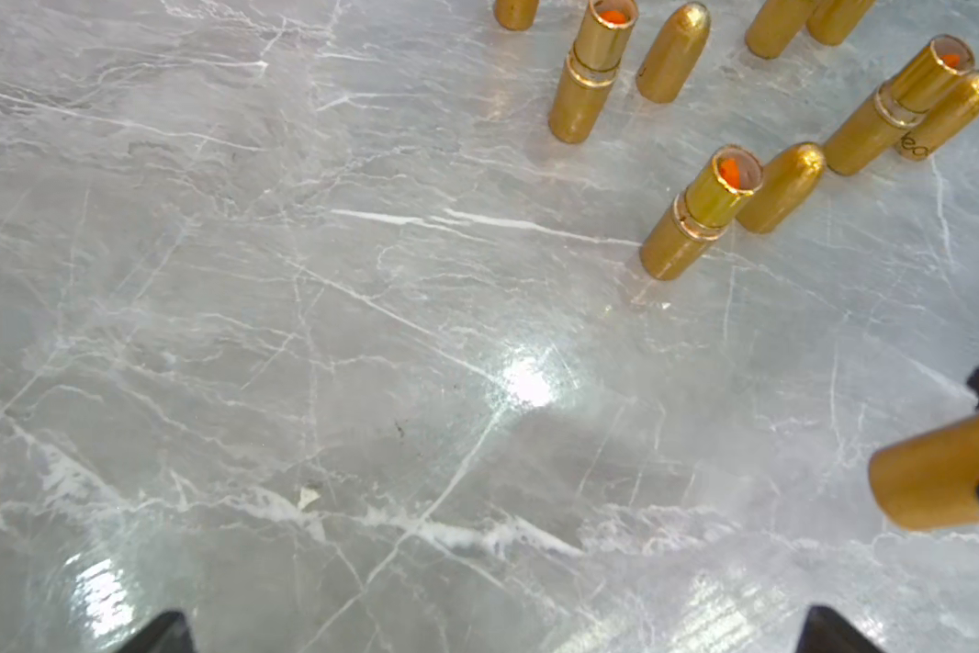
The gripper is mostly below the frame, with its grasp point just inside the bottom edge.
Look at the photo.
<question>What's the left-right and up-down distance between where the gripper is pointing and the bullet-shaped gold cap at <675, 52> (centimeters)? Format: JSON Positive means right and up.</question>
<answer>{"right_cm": 6.8, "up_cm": 5.7}</answer>
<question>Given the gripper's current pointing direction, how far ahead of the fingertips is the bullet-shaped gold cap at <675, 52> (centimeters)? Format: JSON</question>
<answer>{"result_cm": 19.0}</answer>
